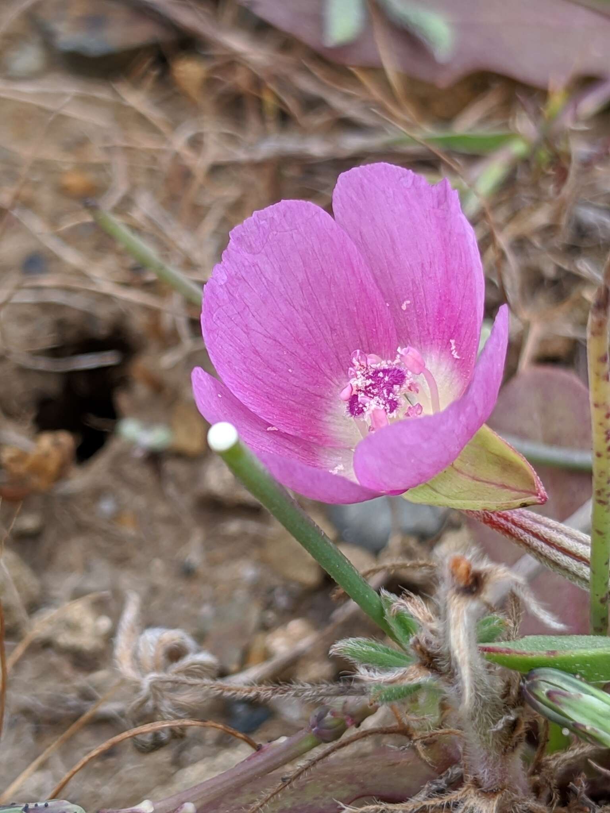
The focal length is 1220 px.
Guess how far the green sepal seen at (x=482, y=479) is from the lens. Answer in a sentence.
From the viewpoint of this photo, the green sepal seen at (x=482, y=479) is 11.0 cm away.
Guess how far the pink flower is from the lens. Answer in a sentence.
From the viewpoint of this photo, the pink flower is 12.6 cm away.
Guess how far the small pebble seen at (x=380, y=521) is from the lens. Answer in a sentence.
From the viewpoint of this photo, the small pebble seen at (x=380, y=521) is 15.6 cm away.
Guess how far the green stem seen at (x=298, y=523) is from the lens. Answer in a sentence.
From the viewpoint of this photo, the green stem seen at (x=298, y=523) is 10.0 cm away.
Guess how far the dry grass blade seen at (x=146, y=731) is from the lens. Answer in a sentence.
From the viewpoint of this photo, the dry grass blade seen at (x=146, y=731) is 11.8 cm away.
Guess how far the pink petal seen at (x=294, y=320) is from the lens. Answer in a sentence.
From the viewpoint of this photo, the pink petal seen at (x=294, y=320) is 12.2 cm away.
